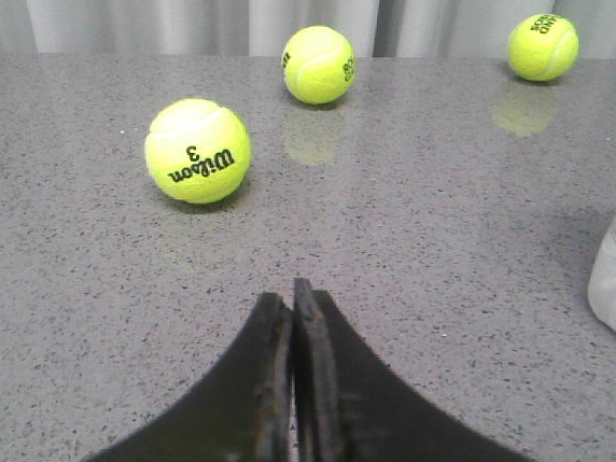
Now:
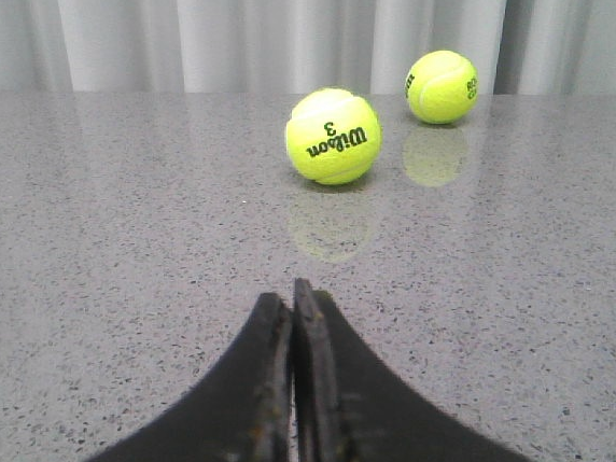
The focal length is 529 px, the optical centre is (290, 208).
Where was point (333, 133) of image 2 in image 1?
[196, 158]
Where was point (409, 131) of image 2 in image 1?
[287, 116]
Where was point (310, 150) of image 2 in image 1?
[173, 175]
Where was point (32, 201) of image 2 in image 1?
out of view
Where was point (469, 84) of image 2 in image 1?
[345, 66]
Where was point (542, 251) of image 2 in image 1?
[406, 286]
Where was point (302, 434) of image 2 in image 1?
on the gripper
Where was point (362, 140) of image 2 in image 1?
[229, 162]
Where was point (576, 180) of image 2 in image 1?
[443, 182]
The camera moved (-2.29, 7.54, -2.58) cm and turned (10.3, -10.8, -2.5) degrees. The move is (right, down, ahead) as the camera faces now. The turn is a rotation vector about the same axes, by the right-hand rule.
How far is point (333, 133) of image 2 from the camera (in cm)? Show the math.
Match in image 1: (196, 158)
Lens distortion: small
Without the rotation = (196, 158) rotated by (-10.3, 10.8, 2.5) degrees = (297, 252)
Shift in y = 252 - 133 = 119 px
Pixels from centre = 252 - 208 = 44 px
Depth = (focal length * move down - pixels from centre * move ahead) / shift = (529 * 7.54 - 44 * (-2.58)) / 119 = (3988.66 - (-113.52)) / 119 = 4102.18 / 119 = 34.5 cm
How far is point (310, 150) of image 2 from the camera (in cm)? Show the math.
Match in image 1: (173, 175)
Lens distortion: small
Without the rotation = (173, 175) rotated by (-10.3, 10.8, 2.5) degrees = (274, 268)
Shift in y = 268 - 150 = 118 px
Pixels from centre = 268 - 208 = 60 px
Depth = (focal length * move down - pixels from centre * move ahead) / shift = (529 * 7.54 - 60 * (-2.58)) / 118 = (3988.66 - (-154.8)) / 118 = 4143.46 / 118 = 35.1 cm
